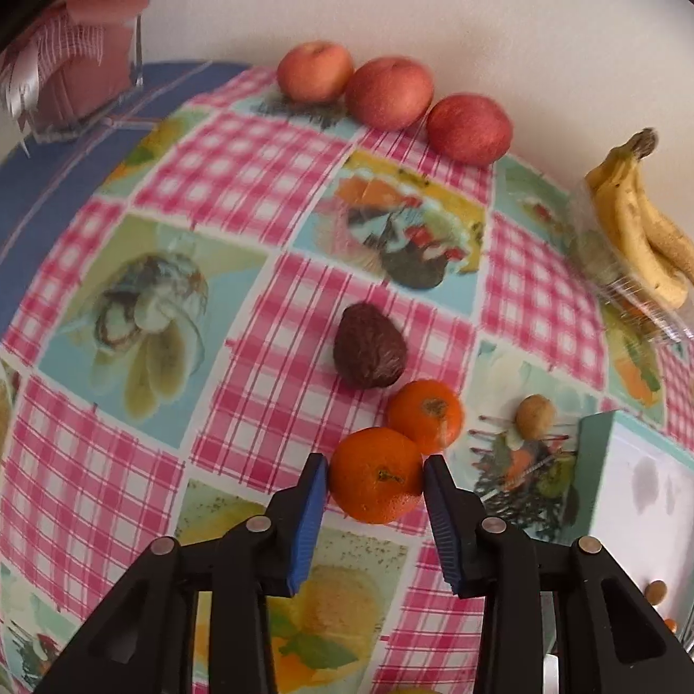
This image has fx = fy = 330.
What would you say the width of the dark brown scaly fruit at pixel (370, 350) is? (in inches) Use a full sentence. The real width of the dark brown scaly fruit at pixel (370, 350) is roughly 1.3 inches.
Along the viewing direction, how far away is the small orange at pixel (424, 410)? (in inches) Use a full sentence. Relative to the camera, the small orange at pixel (424, 410) sits at a depth of 5.5 inches.
